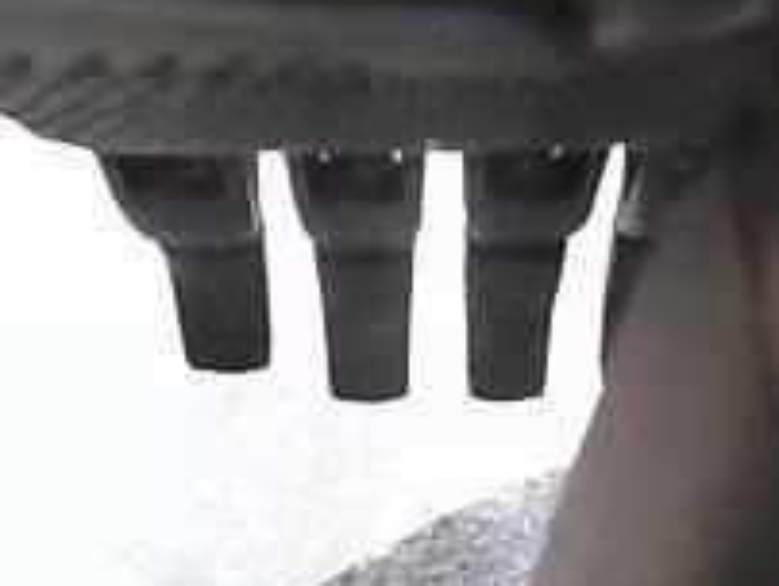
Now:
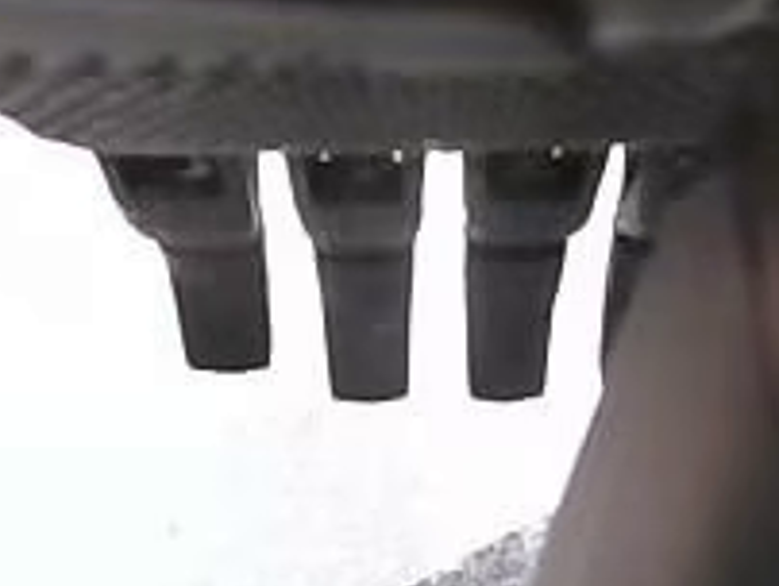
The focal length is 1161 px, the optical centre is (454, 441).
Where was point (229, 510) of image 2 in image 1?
[150, 494]
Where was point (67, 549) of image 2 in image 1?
out of view
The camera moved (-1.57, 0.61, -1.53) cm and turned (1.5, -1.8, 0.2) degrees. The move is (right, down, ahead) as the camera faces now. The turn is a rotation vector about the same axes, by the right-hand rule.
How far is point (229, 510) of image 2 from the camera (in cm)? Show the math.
In image 1: (150, 494)
Lens distortion: small
With the camera's turn undone = (150, 494) rotated by (-1.5, 1.8, -0.2) degrees = (188, 525)
Disparity in x = 188 - 229 = -41 px
Pixels from centre = 188 - 454 = -266 px
Depth = (focal length * move right - pixels from centre * move ahead) / disparity = (1161 * (-1.57) - (-266) * (-1.53)) / (-41) = (-1822.77 - 406.98) / (-41) = -2229.75 / (-41) = 54.4 cm
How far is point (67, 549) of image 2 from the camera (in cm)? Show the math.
In image 1: out of view, so can't triangulate
Estimated depth ≈ 52.9 cm
